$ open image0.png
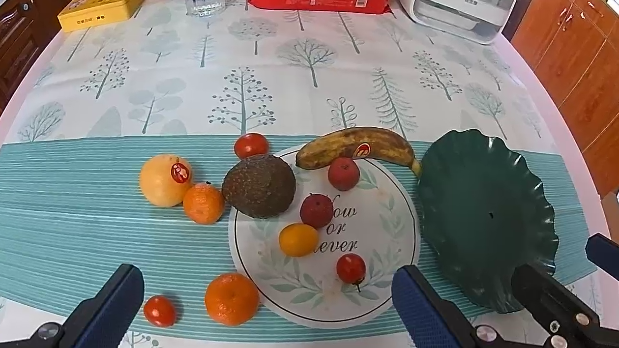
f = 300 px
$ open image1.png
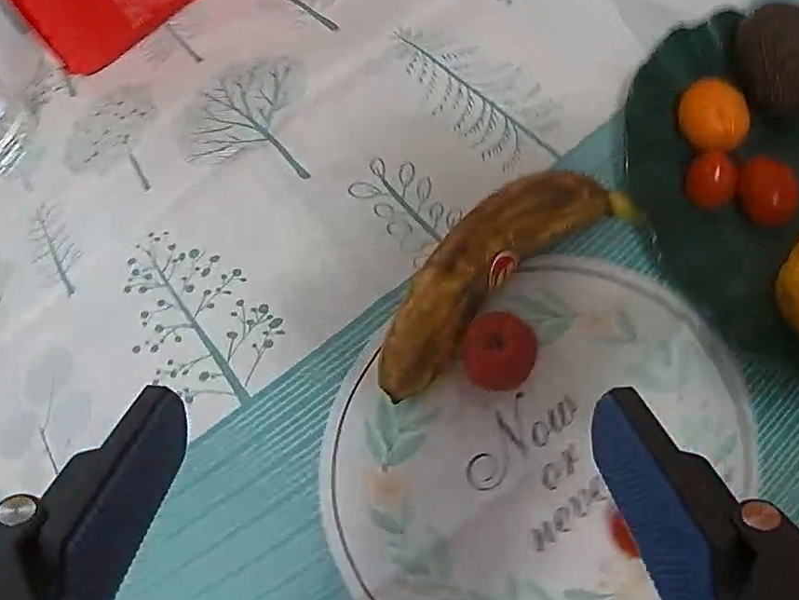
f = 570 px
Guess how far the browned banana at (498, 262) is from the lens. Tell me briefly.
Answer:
It's roughly 25.2 cm from the lens.
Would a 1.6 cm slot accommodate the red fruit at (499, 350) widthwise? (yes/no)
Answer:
no
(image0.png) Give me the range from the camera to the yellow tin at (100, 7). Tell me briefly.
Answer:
The camera is 48.3 cm from the yellow tin at (100, 7).
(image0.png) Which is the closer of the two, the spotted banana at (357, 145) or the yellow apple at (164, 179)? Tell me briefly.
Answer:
The yellow apple.
